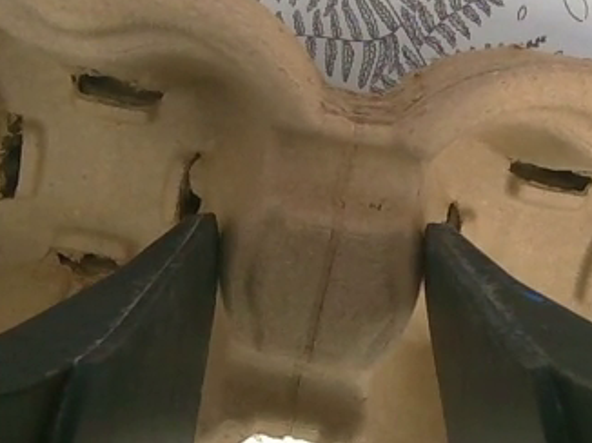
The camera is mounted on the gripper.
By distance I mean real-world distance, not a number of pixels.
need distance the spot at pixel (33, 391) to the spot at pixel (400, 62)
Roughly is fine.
16 centimeters
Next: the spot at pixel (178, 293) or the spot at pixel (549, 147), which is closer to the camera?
The spot at pixel (178, 293)
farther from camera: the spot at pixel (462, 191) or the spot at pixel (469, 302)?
The spot at pixel (462, 191)
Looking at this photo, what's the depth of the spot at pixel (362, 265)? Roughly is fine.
14 centimeters
